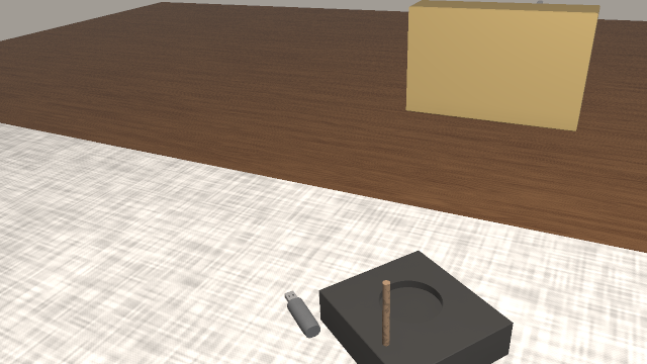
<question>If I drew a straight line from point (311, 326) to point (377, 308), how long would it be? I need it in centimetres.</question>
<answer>Approximately 5 cm</answer>
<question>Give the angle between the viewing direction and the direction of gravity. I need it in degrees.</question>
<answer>Approximately 62 degrees</answer>
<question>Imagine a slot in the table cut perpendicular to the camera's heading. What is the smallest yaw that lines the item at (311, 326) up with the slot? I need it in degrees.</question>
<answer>Approximately 64 degrees</answer>
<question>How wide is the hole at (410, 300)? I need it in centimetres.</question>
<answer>Approximately 5 cm</answer>
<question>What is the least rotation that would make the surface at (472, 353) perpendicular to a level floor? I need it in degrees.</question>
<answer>Approximately 0 degrees</answer>
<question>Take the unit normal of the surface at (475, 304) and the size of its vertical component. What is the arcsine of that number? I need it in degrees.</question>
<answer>Approximately 90 degrees</answer>
